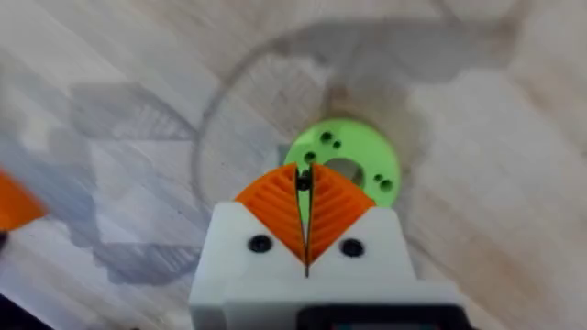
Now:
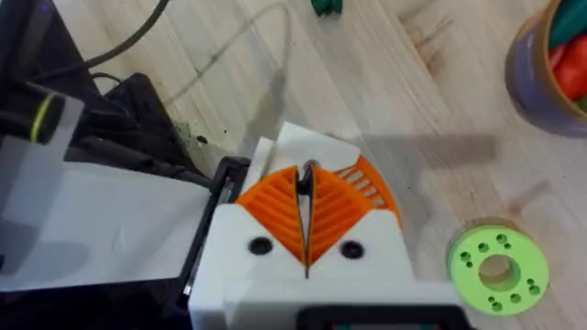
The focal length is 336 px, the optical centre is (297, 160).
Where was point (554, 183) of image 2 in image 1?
[374, 39]
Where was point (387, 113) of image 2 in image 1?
[131, 22]
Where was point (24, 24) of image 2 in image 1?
moved
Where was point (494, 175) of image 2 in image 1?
[298, 56]
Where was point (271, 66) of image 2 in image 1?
out of view
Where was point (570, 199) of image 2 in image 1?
[400, 52]
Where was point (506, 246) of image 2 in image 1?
[339, 143]
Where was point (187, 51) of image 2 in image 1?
out of view
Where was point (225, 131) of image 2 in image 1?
out of view
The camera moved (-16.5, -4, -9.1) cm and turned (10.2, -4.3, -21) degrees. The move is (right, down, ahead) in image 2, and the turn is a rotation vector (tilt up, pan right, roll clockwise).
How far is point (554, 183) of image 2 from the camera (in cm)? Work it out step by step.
Match in image 1: (374, 39)
Lens distortion: small
Corrected for the turn = (374, 39) rotated by (-10.2, 4.3, 21) degrees = (424, 139)
Shift in x = 424 - 554 = -130 px
Pixels from centre = 424 - 297 = 127 px
Depth = (focal length * move right - pixels from centre * move ahead) / shift = (336 * (-16.5) - 127 * (-9.1)) / (-130) = (-5544 - (-1155.7)) / (-130) = -4388.3 / (-130) = 33.8 cm
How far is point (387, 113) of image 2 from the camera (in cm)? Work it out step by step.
Match in image 1: (131, 22)
Lens distortion: small
Corrected for the turn = (131, 22) rotated by (-10.2, 4.3, 21) degrees = (214, 49)
Shift in x = 214 - 387 = -173 px
Pixels from centre = 214 - 297 = -83 px
Depth = (focal length * move right - pixels from centre * move ahead) / shift = (336 * (-16.5) - (-83) * (-9.1)) / (-173) = (-5544 - 755.3) / (-173) = -6299.3 / (-173) = 36.4 cm
